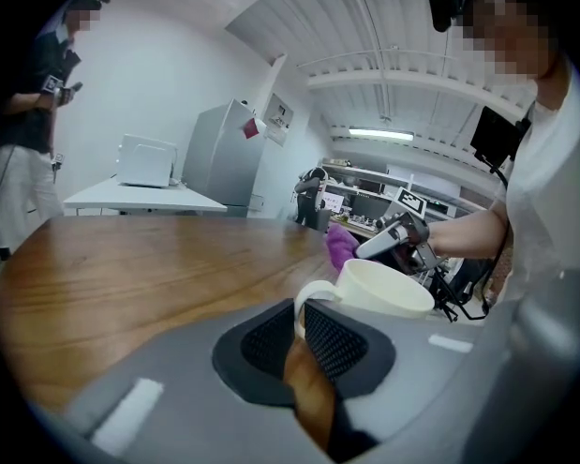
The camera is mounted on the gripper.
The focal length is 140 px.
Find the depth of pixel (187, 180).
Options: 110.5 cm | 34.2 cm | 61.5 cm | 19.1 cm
110.5 cm
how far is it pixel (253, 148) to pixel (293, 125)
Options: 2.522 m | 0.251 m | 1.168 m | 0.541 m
1.168 m
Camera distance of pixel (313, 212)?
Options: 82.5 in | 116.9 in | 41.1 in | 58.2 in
58.2 in
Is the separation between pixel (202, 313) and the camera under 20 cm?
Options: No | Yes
Yes
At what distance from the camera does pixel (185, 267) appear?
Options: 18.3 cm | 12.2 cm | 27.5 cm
18.3 cm
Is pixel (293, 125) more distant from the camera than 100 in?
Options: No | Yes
No
